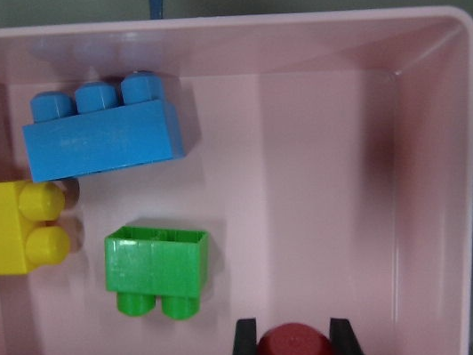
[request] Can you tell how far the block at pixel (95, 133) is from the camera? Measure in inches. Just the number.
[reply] 10.5
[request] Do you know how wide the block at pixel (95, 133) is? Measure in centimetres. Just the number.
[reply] 5.8
